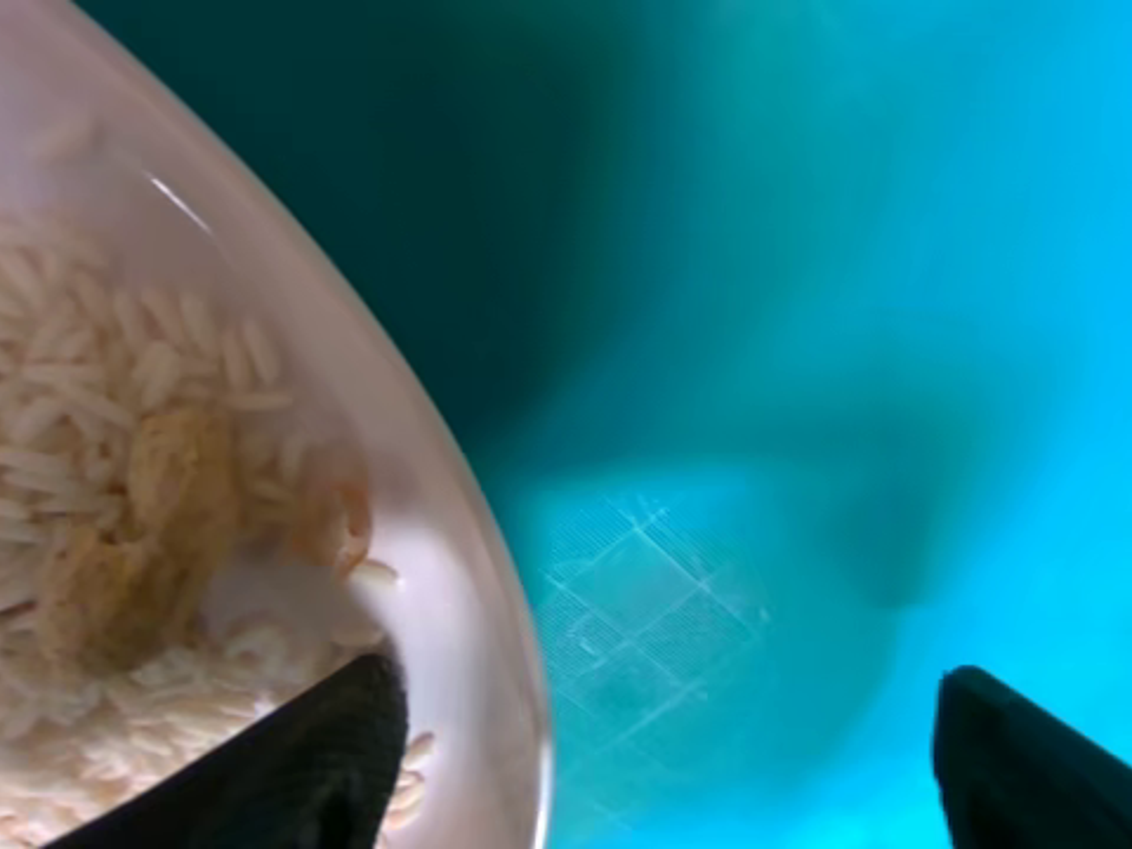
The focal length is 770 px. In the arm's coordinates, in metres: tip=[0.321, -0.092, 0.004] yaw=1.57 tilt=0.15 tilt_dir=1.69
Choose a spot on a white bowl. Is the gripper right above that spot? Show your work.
White bowl: at (22, 69)
Going straight down, the gripper lands at: (651, 628)
Error right in the image ≈ -0.056 m
Error up in the image ≈ 0.070 m
Image right, in the arm's axes = (cos(yaw), sin(yaw)) = (cos(1.57), sin(1.57)) = (0.001, 1.000)
Image up, in the arm's axes = (-sin(yaw), cos(yaw)) = (-1.000, 0.001)
Move = error right · image right + error up · image up = -0.056 · (0.001, 1.000) + 0.070 · (-1.000, 0.001) = (-0.070, -0.056) m
New position = tip + move = (0.321, -0.092) + (-0.070, -0.056) = (0.251, -0.148) m
Length of the move = √((-0.070)² + (-0.056)²) = 0.090 m
Lined up (within 0.02 m)? 0.090 ≥ 0.02, so no
